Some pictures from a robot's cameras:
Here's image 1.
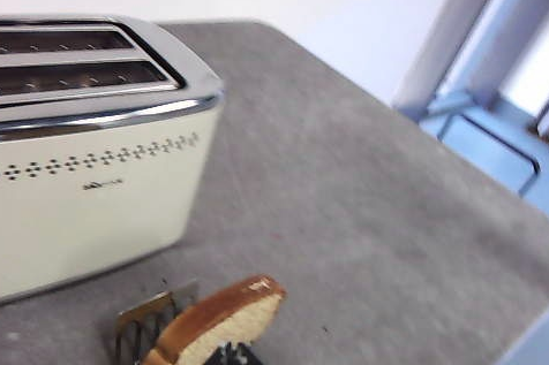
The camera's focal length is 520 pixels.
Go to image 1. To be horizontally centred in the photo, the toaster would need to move right.
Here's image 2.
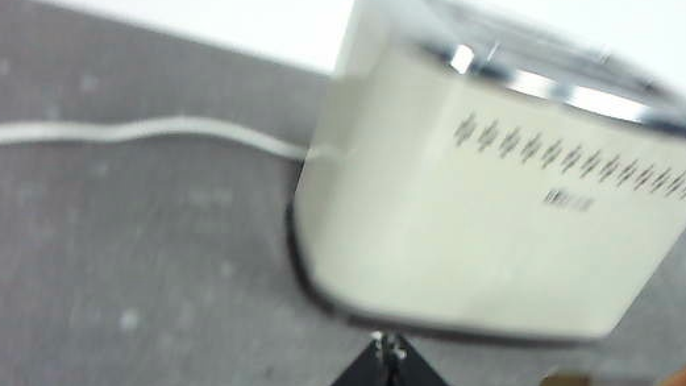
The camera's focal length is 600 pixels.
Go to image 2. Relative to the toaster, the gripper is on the left.
